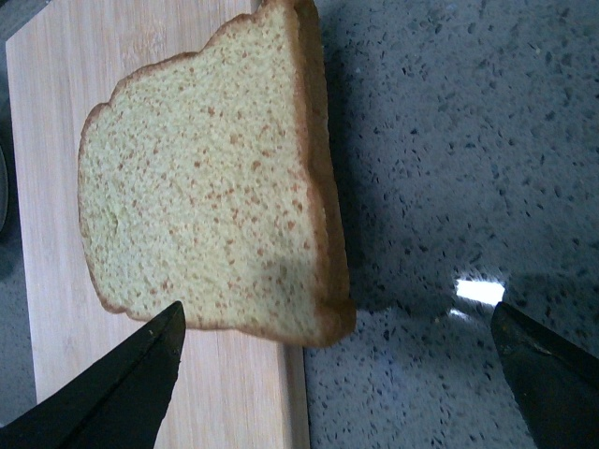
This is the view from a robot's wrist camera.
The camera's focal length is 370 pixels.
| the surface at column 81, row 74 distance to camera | 0.22 m |
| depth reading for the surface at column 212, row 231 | 0.14 m |
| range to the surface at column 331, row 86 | 0.14 m |
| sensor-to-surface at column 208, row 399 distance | 0.17 m |
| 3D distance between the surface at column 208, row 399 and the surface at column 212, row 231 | 0.08 m |
